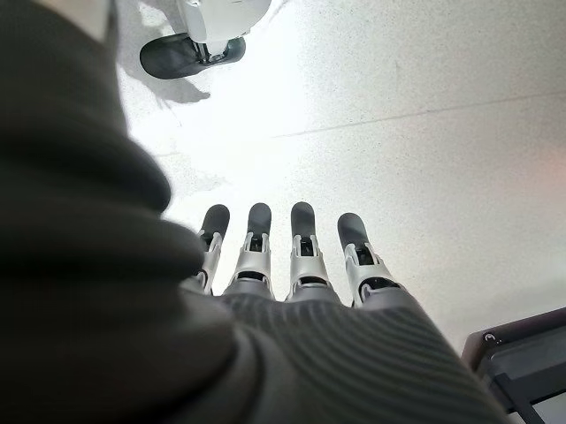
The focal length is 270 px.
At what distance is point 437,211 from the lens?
675mm

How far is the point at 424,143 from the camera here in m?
0.608

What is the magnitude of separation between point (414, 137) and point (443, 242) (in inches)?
11.64

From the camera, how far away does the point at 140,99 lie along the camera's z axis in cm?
49.1

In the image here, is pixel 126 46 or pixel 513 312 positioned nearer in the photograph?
pixel 126 46

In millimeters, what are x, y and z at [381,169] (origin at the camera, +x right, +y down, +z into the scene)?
(258, -57, 613)

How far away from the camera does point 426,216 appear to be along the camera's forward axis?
67.5 cm

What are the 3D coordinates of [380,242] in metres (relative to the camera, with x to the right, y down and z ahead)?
(0.283, 0.115, 0.680)

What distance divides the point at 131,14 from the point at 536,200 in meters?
0.958

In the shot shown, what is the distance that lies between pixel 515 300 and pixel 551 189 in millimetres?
345

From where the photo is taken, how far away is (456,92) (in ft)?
1.903

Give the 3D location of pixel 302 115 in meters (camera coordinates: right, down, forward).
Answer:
(0.077, -0.156, 0.545)

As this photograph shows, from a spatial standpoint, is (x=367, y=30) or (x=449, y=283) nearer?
(x=367, y=30)

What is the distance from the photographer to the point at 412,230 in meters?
0.684

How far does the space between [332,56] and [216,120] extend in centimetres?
24.4

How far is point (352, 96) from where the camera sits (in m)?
0.549

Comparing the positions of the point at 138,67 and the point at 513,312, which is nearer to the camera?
the point at 138,67

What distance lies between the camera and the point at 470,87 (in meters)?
0.581

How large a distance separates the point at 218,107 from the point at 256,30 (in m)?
0.142

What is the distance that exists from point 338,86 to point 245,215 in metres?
0.316

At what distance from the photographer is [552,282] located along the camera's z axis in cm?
82.2
